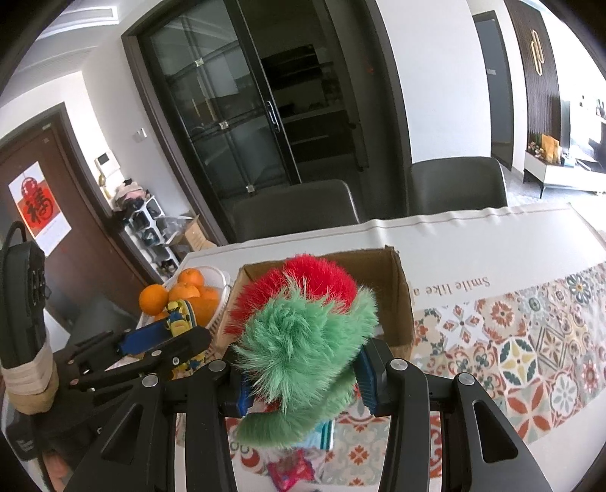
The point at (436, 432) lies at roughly 21.7 cm from the camera.
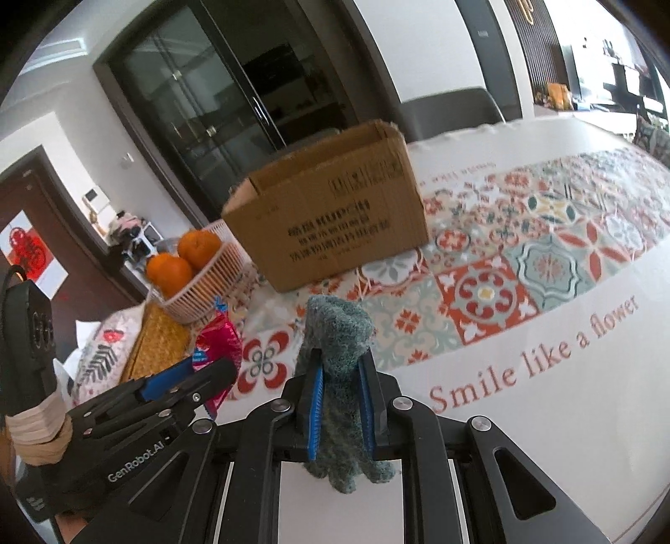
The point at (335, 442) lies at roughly 10.9 cm from the camera.
